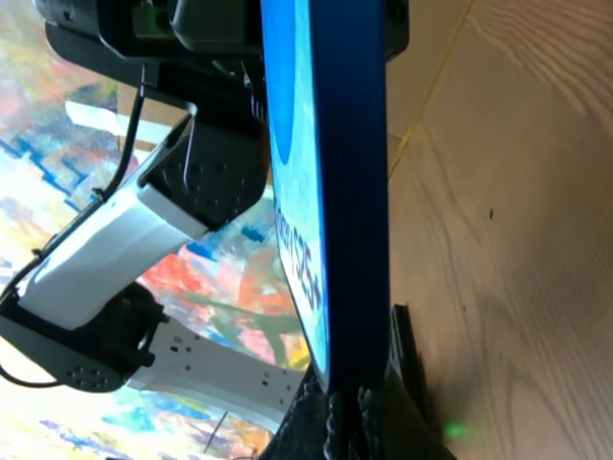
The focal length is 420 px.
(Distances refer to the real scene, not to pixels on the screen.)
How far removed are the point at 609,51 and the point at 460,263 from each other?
281 mm

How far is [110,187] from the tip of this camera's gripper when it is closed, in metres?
0.254

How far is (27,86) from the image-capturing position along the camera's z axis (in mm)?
879

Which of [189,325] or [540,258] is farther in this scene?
[189,325]

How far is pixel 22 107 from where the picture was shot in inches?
35.74

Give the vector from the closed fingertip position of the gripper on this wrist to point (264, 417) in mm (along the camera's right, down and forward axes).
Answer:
(-51, 166, 352)

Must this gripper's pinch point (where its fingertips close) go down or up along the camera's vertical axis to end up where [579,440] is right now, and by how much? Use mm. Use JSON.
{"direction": "down", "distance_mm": 124}

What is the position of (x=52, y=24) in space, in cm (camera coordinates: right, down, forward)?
(-12.3, -10.0, 21.0)

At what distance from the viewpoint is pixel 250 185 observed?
0.799 ft

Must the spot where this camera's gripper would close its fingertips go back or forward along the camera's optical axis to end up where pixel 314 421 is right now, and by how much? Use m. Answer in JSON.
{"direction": "back", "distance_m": 0.029}

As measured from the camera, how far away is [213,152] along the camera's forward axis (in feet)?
0.757

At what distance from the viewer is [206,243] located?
109.5cm

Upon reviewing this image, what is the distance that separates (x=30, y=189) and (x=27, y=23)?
1.283 ft

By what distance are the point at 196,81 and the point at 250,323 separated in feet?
3.652

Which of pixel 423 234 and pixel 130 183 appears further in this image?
pixel 423 234

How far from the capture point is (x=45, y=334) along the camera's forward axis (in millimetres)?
341

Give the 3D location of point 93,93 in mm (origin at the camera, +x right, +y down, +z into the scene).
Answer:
(-433, -279, 875)

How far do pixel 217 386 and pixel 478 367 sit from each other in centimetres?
27.7

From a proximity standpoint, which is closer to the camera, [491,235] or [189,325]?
[491,235]

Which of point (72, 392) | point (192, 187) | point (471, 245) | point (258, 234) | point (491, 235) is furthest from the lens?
point (72, 392)

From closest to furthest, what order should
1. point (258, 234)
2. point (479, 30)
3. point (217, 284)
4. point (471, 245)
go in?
point (471, 245)
point (479, 30)
point (258, 234)
point (217, 284)

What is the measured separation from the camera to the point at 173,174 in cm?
24.4

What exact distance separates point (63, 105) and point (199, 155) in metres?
0.832

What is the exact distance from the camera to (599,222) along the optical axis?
0.321m

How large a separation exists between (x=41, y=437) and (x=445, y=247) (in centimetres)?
192.7

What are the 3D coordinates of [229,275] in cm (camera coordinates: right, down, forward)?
(-20.9, 12.4, 115.5)

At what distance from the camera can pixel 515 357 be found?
385mm
